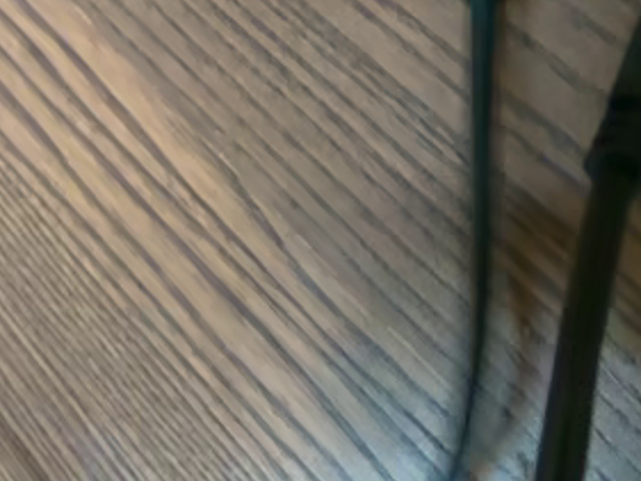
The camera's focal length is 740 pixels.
Give the depth of the spot at column 274, row 21 relative to the camera.
A) 4 cm B) 9 cm C) 6 cm D) 15 cm

D

What depth would a depth sensor at the camera report for the spot at column 179, row 151?
A) 16 cm B) 9 cm

A

Is the spot at column 33, row 379 farther from the camera than the spot at column 268, row 156, or is it the other way around?
A) the spot at column 268, row 156 B) the spot at column 33, row 379

B

What depth does the camera see the spot at column 345, row 142 at?
A) 23 cm B) 14 cm C) 8 cm

B

Is the spot at column 151, row 327 less than 40 cm from the camera?
A) No B) Yes

B

